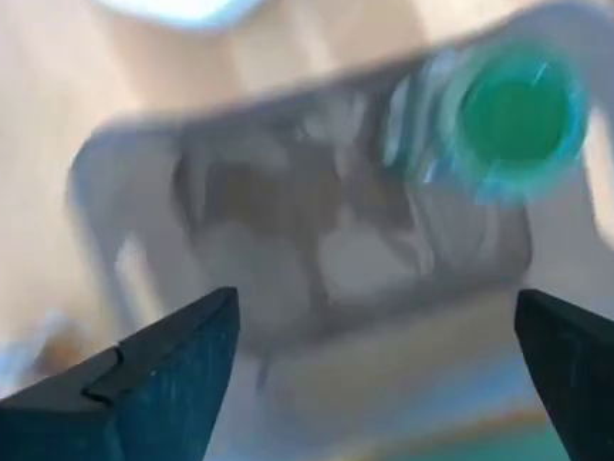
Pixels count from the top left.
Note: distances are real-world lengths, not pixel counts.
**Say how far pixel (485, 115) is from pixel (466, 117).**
0.2 in

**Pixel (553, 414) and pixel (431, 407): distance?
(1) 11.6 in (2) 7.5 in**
2

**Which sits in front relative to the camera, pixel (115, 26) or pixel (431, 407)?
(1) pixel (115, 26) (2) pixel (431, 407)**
1

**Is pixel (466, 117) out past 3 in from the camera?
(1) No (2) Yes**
2

